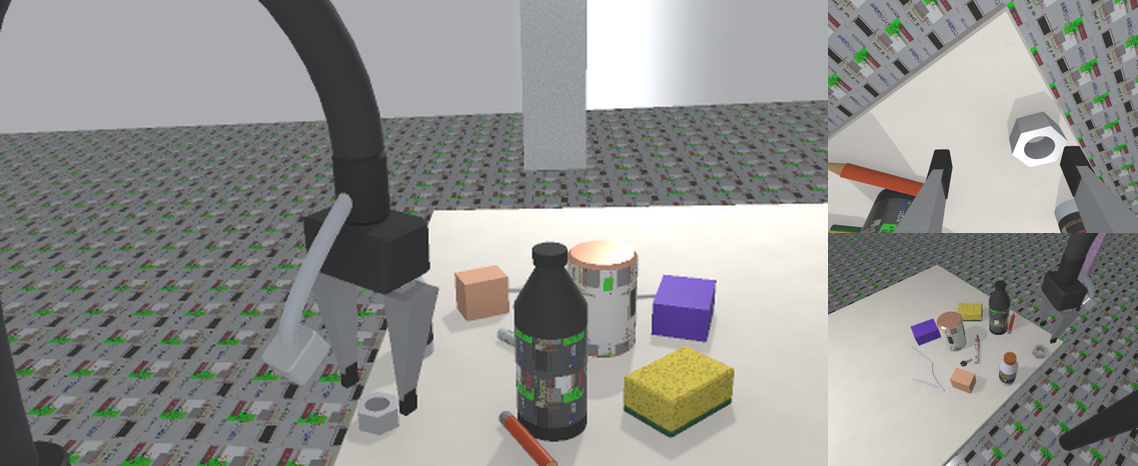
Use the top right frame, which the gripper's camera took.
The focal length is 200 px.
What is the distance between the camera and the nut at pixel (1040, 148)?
approximately 17.5 cm

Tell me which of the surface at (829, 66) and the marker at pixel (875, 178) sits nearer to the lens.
the marker at pixel (875, 178)

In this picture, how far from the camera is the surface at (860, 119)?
approximately 16.5 cm

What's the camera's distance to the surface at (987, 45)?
approximately 13.4 cm

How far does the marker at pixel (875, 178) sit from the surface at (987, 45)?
approximately 15.8 cm

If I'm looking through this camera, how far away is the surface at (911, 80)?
approximately 14.7 cm

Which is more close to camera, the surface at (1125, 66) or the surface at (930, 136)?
the surface at (930, 136)

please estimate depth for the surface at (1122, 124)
approximately 109.9 cm

